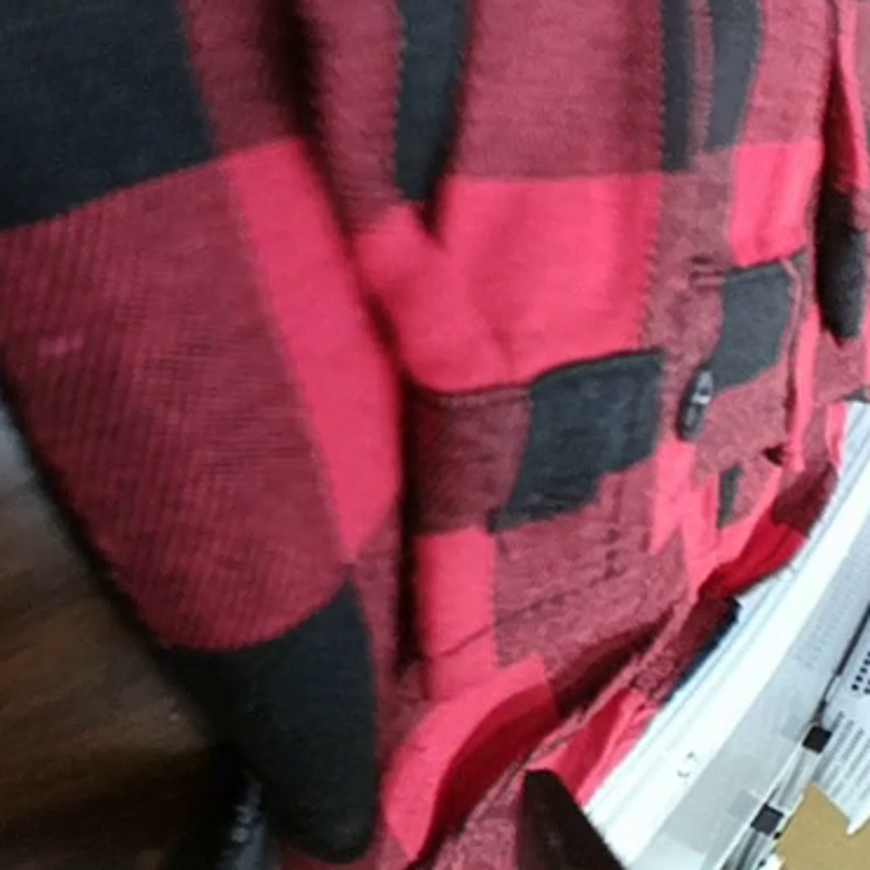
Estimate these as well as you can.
the black button located at (702,390) from gripper fingertips ... 7.7 cm
the cloth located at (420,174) ahead of fingertips along the gripper's pointing direction ... 1.0 cm
wrist frame vert delta from the tool axis to the cloth ... up 7.6 cm
the cloth horizontal offset from tool tip ... right 0.2 cm
